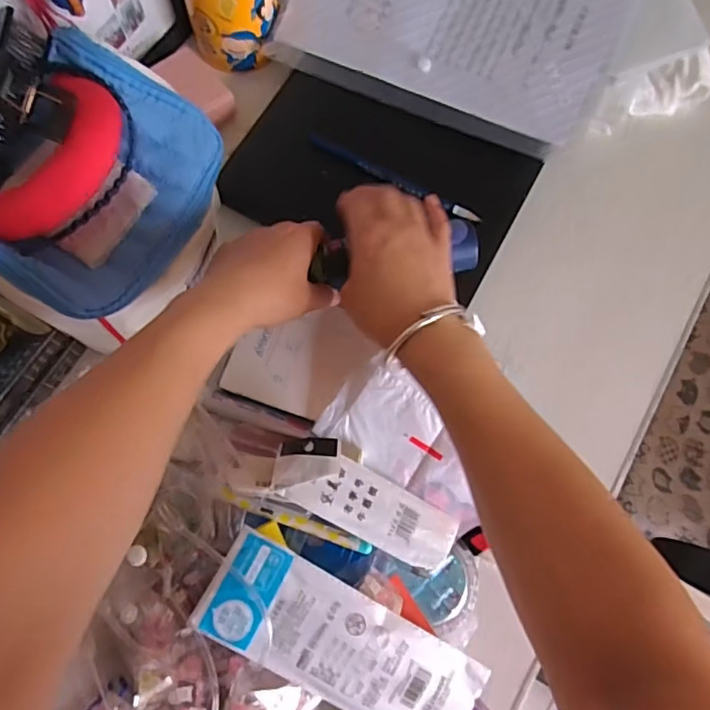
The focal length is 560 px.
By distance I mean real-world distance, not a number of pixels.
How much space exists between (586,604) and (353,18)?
1.707ft

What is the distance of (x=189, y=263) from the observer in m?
0.433

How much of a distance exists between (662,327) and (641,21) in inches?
10.72

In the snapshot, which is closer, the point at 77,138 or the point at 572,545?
the point at 572,545

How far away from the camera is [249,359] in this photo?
46.7cm

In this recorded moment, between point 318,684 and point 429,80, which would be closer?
point 318,684

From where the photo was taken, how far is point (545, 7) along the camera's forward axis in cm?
50.9

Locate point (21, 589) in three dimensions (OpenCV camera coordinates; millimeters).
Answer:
(-126, 88, 210)

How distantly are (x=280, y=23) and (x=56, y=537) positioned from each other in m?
0.507

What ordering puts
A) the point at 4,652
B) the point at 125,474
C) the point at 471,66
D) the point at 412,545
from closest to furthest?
the point at 4,652 → the point at 125,474 → the point at 412,545 → the point at 471,66

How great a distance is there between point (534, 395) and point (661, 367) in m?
0.121

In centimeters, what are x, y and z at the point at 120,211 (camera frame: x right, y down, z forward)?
(-16.9, -10.4, 40.3)

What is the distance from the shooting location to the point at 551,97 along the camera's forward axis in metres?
0.501

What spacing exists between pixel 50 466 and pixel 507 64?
496 mm

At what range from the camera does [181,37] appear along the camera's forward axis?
570 mm

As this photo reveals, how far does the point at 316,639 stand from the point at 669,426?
675 millimetres

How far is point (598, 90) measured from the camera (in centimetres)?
50.4

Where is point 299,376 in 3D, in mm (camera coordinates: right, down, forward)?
(-46, 18, 463)

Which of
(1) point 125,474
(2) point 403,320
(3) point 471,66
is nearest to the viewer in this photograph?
(1) point 125,474

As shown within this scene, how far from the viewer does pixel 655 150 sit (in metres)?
0.562

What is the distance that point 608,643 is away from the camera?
0.246 m

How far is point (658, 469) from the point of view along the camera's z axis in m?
0.828

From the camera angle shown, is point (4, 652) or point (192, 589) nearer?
point (4, 652)
